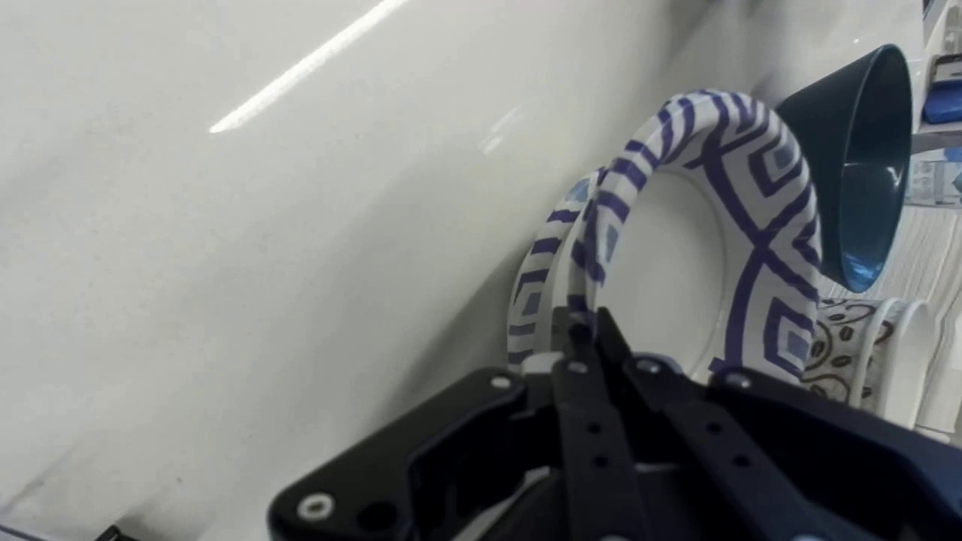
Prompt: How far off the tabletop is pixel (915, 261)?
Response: ~7.5 cm

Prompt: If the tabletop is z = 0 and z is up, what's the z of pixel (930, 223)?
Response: ~7.5 cm

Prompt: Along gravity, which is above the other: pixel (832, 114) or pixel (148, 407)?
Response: pixel (832, 114)

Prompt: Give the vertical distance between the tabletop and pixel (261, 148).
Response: ~0.0 cm

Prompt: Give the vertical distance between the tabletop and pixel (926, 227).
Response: ~7.4 cm

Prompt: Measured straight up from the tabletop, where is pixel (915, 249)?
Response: ~7.3 cm

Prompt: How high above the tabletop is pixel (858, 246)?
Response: ~5.1 cm

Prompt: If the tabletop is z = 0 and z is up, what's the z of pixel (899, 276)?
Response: ~7.0 cm

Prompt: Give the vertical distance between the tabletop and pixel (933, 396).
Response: ~11.3 cm

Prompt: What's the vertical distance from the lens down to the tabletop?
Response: ~17.7 cm

